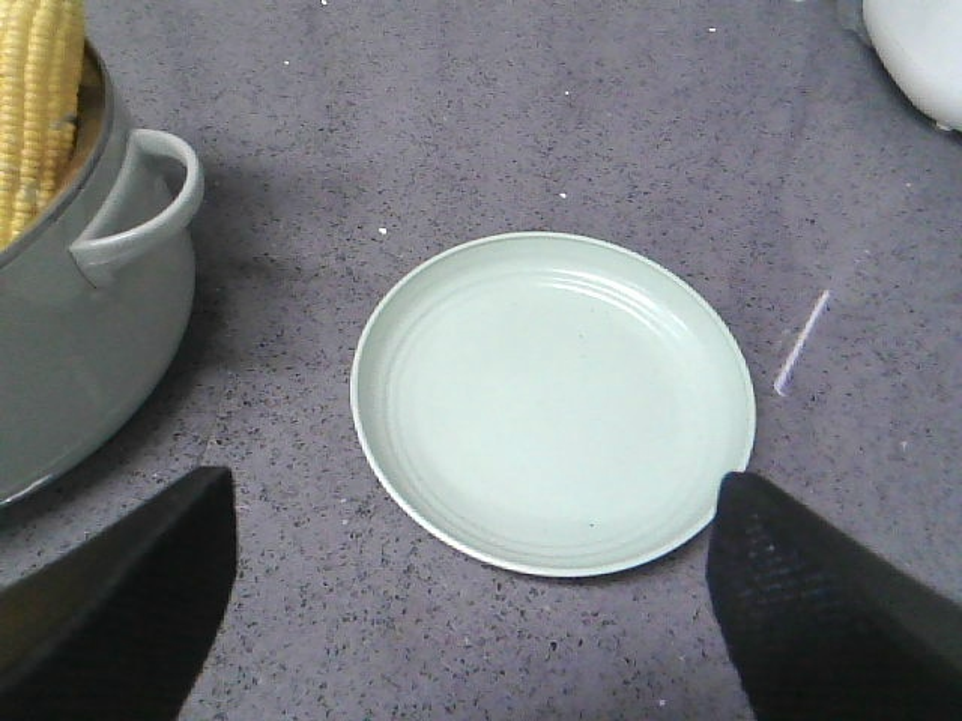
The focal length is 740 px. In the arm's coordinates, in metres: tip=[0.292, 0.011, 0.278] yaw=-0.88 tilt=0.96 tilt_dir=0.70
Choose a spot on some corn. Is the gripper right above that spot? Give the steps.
Corn: pixel (41, 30)
Spot straight below the gripper: (476, 716)
Gap right in the picture: about -0.179 m
Gap up in the picture: about 0.223 m
Picture right, in the arm's axes = (cos(yaw), sin(yaw)) = (cos(-0.88), sin(-0.88)) = (0.637, -0.771)
Picture up, in the arm's axes = (-sin(yaw), cos(yaw)) = (0.771, 0.637)
Move = gap right * picture right + gap up * picture up = -0.179 * (0.637, -0.771) + 0.223 * (0.771, 0.637) = (0.058, 0.280) m
Target = tip + move = (0.292, 0.011) + (0.058, 0.280) = (0.350, 0.291) m
Length of the move = sqrt(0.058^2 + 0.280^2) = 0.286 m
Lined up (within 0.02 m)? 0.286 >= 0.02, so no
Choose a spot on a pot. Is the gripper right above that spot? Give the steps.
Pot: pixel (98, 277)
Spot straight below the gripper: (476, 716)
Gap right in the picture: about -0.155 m
Gap up in the picture: about 0.142 m
Picture right, in the arm's axes = (cos(yaw), sin(yaw)) = (cos(-0.88), sin(-0.88)) = (0.637, -0.771)
Picture up, in the arm's axes = (-sin(yaw), cos(yaw)) = (0.771, 0.637)
Move = gap right * picture right + gap up * picture up = -0.155 * (0.637, -0.771) + 0.142 * (0.771, 0.637) = (0.011, 0.210) m
Target = tip + move = (0.292, 0.011) + (0.011, 0.210) = (0.303, 0.221) m
Length of the move = sqrt(0.011^2 + 0.210^2) = 0.210 m
Lined up (within 0.02 m)? 0.210 >= 0.02, so no
